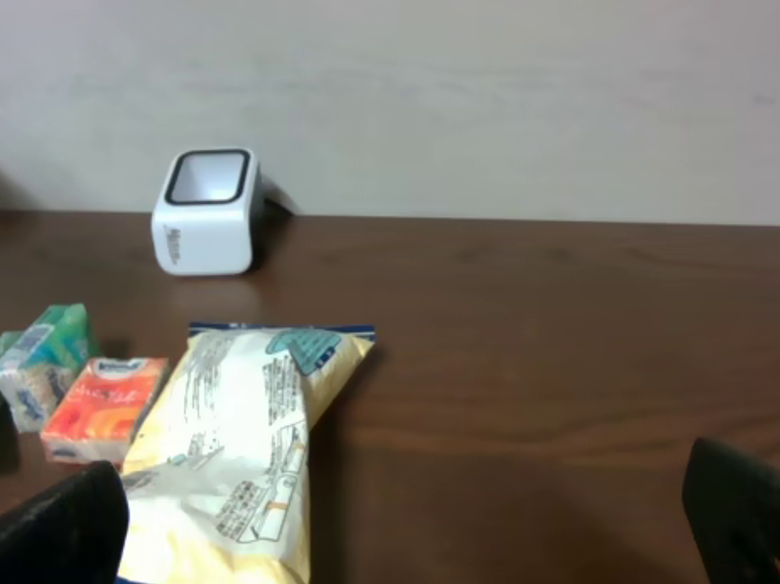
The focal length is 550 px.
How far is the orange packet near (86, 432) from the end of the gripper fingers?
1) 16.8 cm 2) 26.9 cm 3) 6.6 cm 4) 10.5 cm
2
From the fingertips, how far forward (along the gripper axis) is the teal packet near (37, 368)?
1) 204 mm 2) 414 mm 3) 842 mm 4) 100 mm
1
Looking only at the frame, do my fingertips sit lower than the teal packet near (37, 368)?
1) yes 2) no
1
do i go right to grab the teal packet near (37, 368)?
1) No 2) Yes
1
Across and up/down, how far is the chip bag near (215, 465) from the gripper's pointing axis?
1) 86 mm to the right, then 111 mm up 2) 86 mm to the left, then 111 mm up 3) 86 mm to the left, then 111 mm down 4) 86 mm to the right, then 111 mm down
3
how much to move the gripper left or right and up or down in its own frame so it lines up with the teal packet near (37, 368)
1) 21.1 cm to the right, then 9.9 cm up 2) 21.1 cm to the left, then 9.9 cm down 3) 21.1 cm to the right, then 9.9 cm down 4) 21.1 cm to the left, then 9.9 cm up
2
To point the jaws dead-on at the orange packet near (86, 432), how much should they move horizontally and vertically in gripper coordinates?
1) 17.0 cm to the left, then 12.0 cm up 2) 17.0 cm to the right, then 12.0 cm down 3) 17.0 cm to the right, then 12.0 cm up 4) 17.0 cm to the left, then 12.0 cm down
4
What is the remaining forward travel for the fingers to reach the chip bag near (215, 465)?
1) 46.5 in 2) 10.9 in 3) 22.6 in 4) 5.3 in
4
